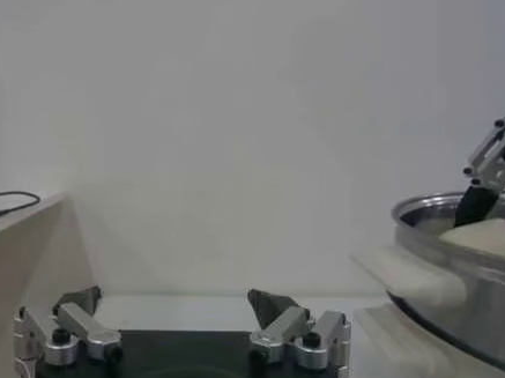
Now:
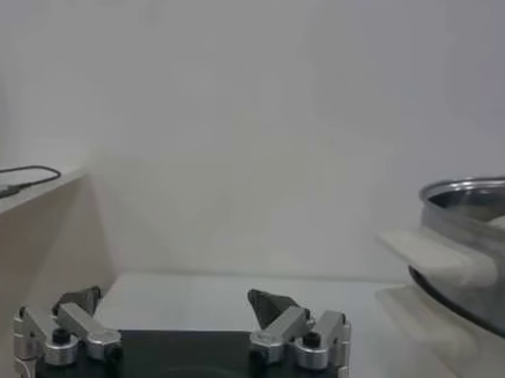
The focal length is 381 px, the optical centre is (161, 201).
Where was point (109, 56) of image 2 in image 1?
[87, 79]
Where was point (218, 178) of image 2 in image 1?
[200, 198]
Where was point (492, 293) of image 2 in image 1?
[464, 312]
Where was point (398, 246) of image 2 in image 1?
[372, 267]
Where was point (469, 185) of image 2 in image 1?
[440, 200]
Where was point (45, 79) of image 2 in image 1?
[24, 103]
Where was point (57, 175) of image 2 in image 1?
[36, 200]
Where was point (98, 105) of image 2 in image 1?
[78, 128]
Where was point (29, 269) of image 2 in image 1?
[11, 296]
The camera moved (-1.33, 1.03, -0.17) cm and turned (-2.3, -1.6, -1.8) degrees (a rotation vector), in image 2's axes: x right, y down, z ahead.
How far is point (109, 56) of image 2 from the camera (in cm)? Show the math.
In image 1: (87, 79)
Lens distortion: small
Without the rotation = (87, 79) rotated by (2.3, 1.6, 1.8) degrees = (101, 60)
Parallax in x = 101 − 109 = -8 px, too small to triangulate
Depth ≈ 67.8 cm
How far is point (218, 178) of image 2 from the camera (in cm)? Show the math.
In image 1: (200, 198)
Lens distortion: small
Without the rotation = (200, 198) rotated by (2.3, 1.6, 1.8) degrees = (211, 184)
Parallax in x = 211 − 218 = -7 px, too small to triangulate
Depth ≈ 67.8 cm
